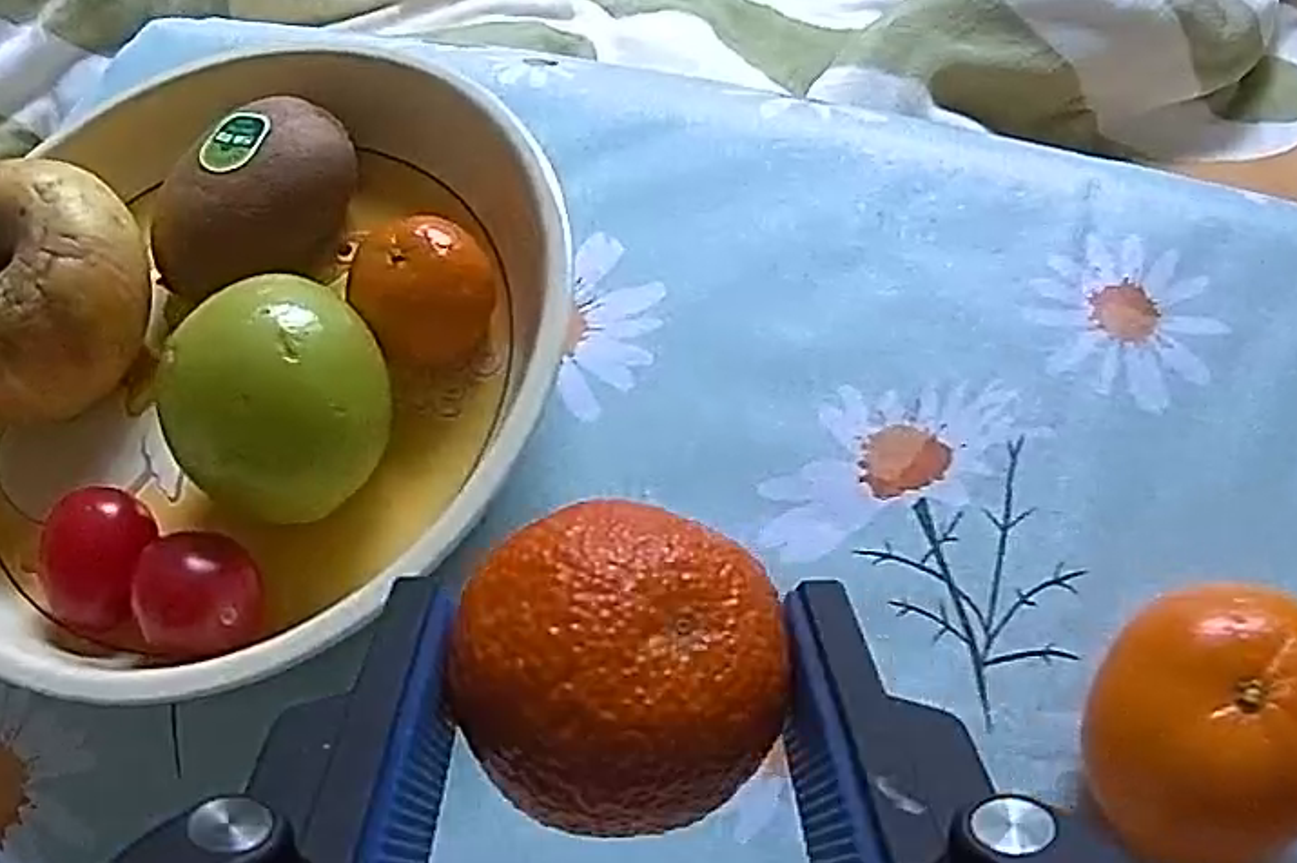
[request] Which horizontal direction does the small mandarin at 430,287 take toward the wrinkled brownish apple in this image, right or left?
[reply] left
[request] left or right: which way does the rough-skinned mandarin at 621,668 go to reach the smooth orange at 1225,722?
[reply] right
[request] Compared with 0.06 meters, is the rough-skinned mandarin at 621,668 narrower?
[reply] yes
[request] What horizontal direction, left or right, takes the kiwi to the rough-skinned mandarin at 621,668 in this picture?
[reply] right
[request] If the small mandarin at 430,287 stays put, does the smooth orange at 1225,722 need a nudge closer to the camera or farther from the camera to meet it?
[reply] farther
[request] Is the measured width of the small mandarin at 430,287 below 0.09 meters?
[reply] yes
